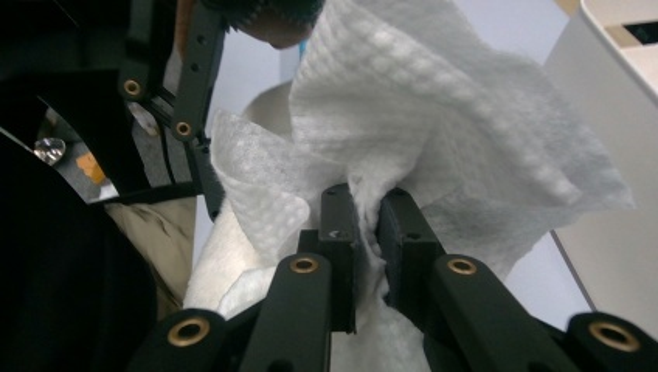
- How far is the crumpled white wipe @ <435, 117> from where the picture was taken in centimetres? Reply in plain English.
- The camera is 8.9 cm from the crumpled white wipe @ <435, 117>.
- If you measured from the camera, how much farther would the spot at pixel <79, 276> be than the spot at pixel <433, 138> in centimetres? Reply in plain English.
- My estimate is 23.2 cm.
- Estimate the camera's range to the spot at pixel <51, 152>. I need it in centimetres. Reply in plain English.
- Looks like 121.8 cm.
